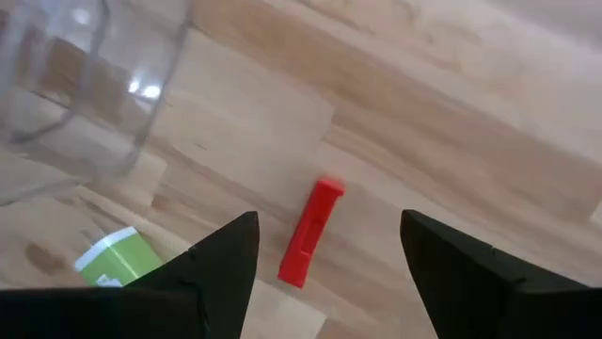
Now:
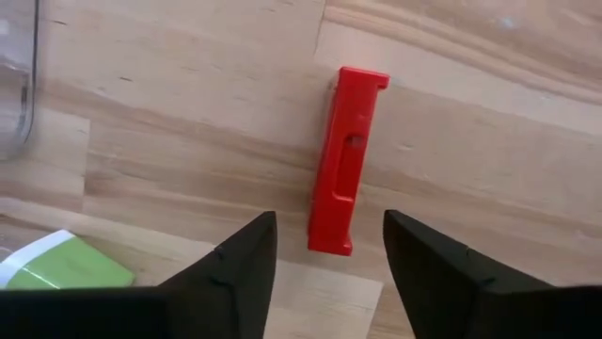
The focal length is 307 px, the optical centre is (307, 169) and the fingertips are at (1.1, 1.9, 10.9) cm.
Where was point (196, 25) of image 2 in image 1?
[249, 125]
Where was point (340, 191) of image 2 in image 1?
[303, 248]
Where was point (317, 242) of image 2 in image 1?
[283, 274]
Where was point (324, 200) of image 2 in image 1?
[294, 250]
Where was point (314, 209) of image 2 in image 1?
[287, 254]
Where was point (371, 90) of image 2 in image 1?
[332, 196]
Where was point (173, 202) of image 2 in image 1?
[202, 226]
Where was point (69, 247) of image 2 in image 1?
[134, 239]
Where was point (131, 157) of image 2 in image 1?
[185, 191]
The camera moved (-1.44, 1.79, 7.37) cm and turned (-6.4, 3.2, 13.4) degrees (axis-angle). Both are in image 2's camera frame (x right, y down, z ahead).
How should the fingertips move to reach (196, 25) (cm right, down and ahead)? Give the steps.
Same point in image 1: (249, 125)
Lens distortion: small
Corrected for the turn = (249, 125) rotated by (6.4, -3.2, -13.4) degrees = (217, 106)
Parallax in y = 106 - 25 = 81 px
Pixels from centre = 106 - 169 = -63 px
Depth = (focal length * move down - pixels from centre * move ahead) / parallax = (307 * 1.79 - (-63) * 7.37) / 81 = (549.53 - (-464.31)) / 81 = 1013.84 / 81 = 12.5 cm
Right of the camera = (x - centre x) * depth / focal length = (196 - 307) * 12.5 / 307 = -4.5 cm
Down from the camera = (y - centre y) * depth / focal length = (25 - 169) * 12.5 / 307 = -5.9 cm
From the fingertips = (right, down, depth) - fingertips = (-4.5, -5.9, 12.5) - (1.1, 1.9, 10.9) = (-5.6, -7.8, 1.6) cm
Would the fingertips close on that exact spot? no
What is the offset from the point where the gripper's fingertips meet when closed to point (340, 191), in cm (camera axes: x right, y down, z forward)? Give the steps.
Same point in image 1: (303, 248)
Lens distortion: small
Corrected for the turn = (303, 248) rotated by (6.4, -3.2, -13.4) degrees = (300, 213)
Parallax in x = 300 - 340 = -40 px
Pixels from centre = 300 - 307 = -7 px
Depth = (focal length * move right - pixels from centre * move ahead) / parallax = (307 * (-1.44) - (-7) * 7.37) / (-40) = (-442.08 - (-51.59)) / (-40) = -390.49 / (-40) = 9.8 cm
Right of the camera = (x - centre x) * depth / focal length = (340 - 307) * 9.8 / 307 = 1.1 cm
Down from the camera = (y - centre y) * depth / focal length = (191 - 169) * 9.8 / 307 = 0.7 cm
From the fingertips = (right, down, depth) - fingertips = (1.1, 0.7, 9.8) - (1.1, 1.9, 10.9) = (0.0, -1.2, -1.1) cm
Would the fingertips close on that exact spot? maybe
